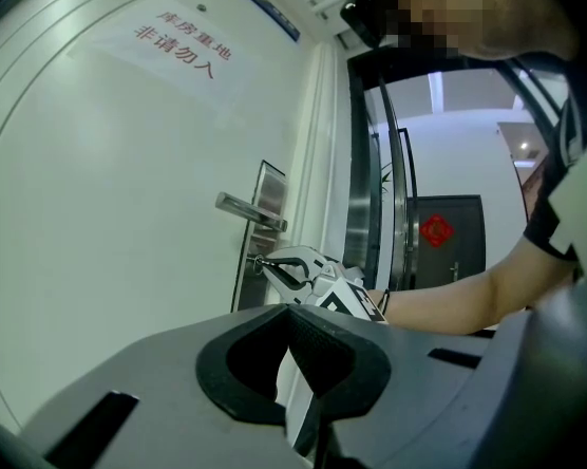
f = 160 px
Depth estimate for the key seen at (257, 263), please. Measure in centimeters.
Depth: 29.7 centimeters.
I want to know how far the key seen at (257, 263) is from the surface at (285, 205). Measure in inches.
Straight line: 5.7 inches.
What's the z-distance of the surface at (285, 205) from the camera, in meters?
Approximately 0.354 meters.
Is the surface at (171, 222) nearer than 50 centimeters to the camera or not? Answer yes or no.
Yes.
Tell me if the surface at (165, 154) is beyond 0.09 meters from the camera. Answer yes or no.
Yes.
